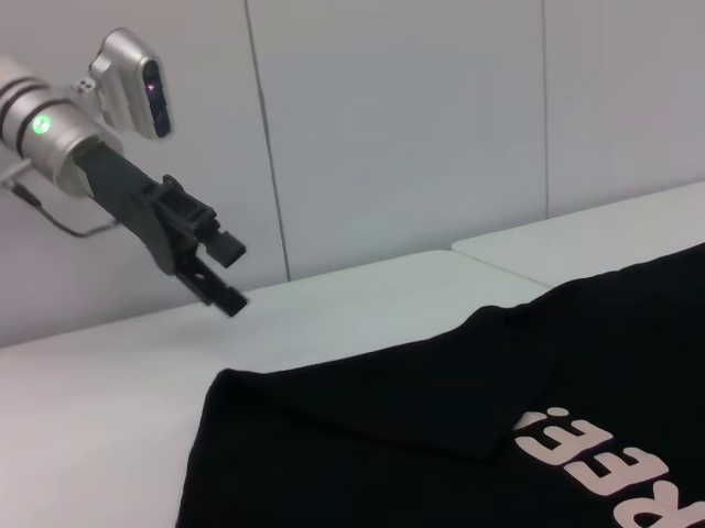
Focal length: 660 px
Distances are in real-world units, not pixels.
measured distance the spot at 240,64 to the spot at 359,47: 14.2 cm
deeper of the spot at 633,116 and the spot at 240,64: The spot at 633,116
range the spot at 567,171 to the spot at 247,57: 47.8 cm
larger camera distance the spot at 324,404 or the spot at 567,171: The spot at 567,171
nearest to cam (the spot at 359,47|the spot at 461,436): The spot at 461,436
range to the spot at 247,57: 73.8 cm
